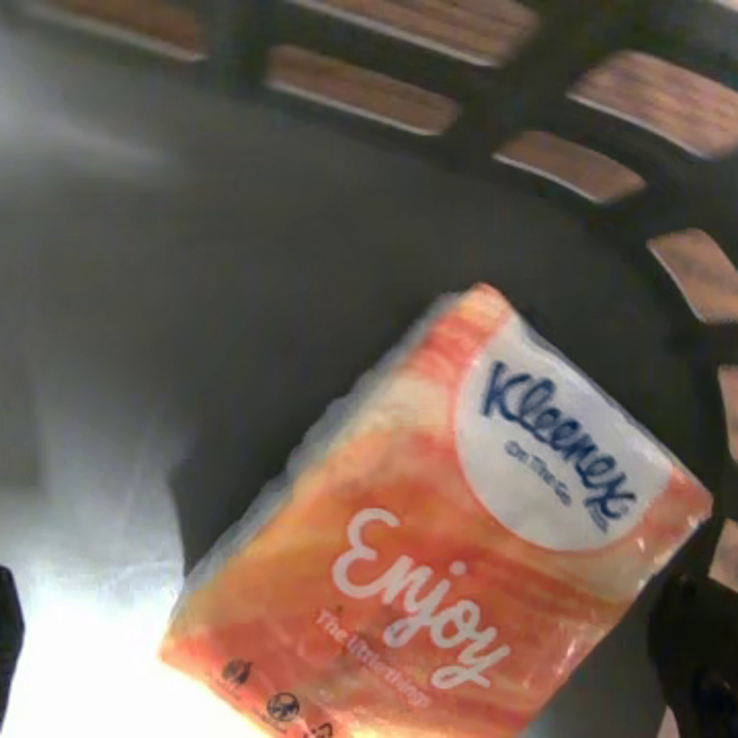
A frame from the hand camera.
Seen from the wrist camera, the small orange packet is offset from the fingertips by 15 mm to the right.
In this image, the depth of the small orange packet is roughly 92 mm.
